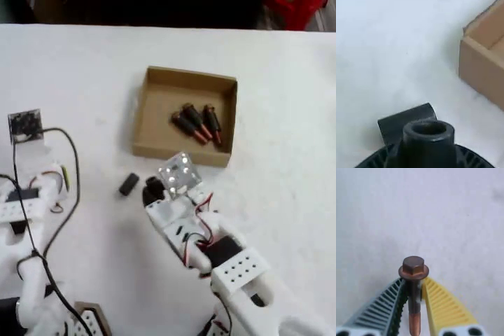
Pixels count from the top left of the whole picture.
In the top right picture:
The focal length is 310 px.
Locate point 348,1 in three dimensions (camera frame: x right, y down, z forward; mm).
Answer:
(-58, -66, 262)

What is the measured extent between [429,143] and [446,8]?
166mm

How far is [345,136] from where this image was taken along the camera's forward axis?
19.8cm

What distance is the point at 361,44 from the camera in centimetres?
23.7

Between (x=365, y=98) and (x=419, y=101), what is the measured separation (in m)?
0.04

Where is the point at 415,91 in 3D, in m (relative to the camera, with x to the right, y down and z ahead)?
(-0.003, 0.005, 0.214)

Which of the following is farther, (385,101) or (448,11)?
(448,11)

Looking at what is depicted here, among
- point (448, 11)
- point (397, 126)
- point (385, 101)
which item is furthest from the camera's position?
point (448, 11)

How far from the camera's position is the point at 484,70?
0.19 meters

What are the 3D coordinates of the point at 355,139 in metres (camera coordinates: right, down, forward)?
(-0.040, 0.034, 0.196)

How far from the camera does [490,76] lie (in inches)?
7.36

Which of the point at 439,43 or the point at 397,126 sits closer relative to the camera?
the point at 397,126

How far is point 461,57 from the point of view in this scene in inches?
7.74

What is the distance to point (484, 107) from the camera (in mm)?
205

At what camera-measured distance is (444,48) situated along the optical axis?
0.23 meters

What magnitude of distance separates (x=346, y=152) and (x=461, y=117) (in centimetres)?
7.5

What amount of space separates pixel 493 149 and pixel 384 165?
3.82 inches

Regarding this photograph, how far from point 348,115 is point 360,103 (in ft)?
0.04

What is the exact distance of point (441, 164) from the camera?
0.11 m

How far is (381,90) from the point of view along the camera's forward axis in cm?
21.5

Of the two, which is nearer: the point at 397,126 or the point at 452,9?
the point at 397,126

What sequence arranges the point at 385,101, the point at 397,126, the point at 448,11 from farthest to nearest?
the point at 448,11, the point at 385,101, the point at 397,126

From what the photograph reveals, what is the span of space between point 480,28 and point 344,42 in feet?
0.34
